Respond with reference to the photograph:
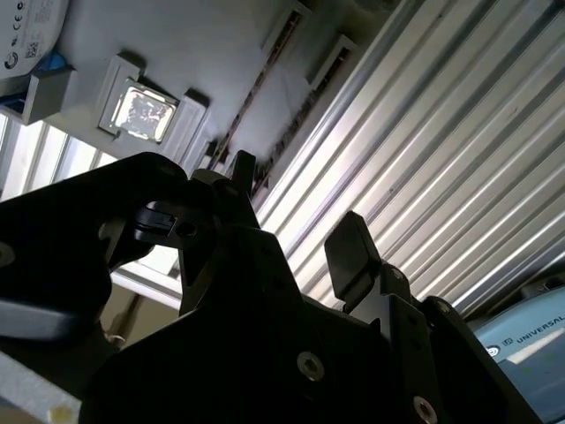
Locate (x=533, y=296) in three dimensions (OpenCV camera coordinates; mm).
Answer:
(226, 76, 310)

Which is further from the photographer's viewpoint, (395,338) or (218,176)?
(218,176)

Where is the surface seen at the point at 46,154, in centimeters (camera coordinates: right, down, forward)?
(-18.2, -4.4, 26.8)

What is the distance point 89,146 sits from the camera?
0.264m

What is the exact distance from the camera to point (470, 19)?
225mm

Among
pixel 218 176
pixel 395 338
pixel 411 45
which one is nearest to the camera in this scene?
pixel 395 338

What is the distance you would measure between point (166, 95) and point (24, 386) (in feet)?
0.698

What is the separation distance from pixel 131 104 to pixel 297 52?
0.379 feet

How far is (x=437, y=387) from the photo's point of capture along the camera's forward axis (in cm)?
7.1

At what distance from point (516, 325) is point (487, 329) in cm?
2.4

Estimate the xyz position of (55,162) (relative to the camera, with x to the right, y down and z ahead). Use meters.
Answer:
(-0.178, -0.038, 0.271)

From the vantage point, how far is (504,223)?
305 millimetres

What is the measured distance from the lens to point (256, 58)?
229 millimetres

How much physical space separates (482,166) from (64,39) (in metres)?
0.313

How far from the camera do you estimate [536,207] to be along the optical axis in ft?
0.974

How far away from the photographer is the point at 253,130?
25.2 cm

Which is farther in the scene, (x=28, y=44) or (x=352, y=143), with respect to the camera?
(x=352, y=143)

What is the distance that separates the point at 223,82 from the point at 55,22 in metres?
0.103

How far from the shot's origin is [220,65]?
0.231m

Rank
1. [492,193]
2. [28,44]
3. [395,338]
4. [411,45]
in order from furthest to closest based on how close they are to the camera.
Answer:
[492,193]
[411,45]
[28,44]
[395,338]

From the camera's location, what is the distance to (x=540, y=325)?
0.315 meters

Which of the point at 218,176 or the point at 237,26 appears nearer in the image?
the point at 218,176

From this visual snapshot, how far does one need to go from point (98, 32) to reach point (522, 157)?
0.320 meters
